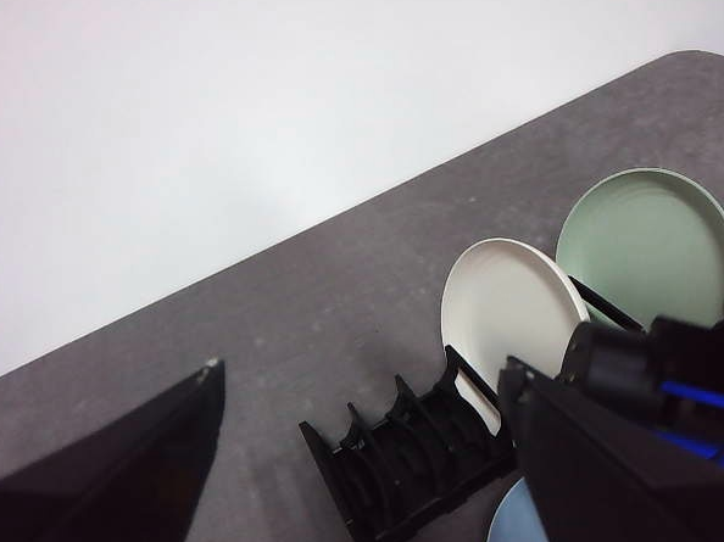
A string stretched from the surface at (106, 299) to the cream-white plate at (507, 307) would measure 62.0cm.
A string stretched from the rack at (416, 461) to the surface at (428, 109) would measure 58.7cm.
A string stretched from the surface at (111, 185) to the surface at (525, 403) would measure 77.4cm.
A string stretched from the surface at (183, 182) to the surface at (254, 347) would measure 26.7cm.
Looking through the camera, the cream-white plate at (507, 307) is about 54.5cm away.
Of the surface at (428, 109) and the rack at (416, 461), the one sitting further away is the surface at (428, 109).
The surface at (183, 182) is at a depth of 81.3cm.
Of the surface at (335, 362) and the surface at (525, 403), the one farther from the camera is the surface at (335, 362).
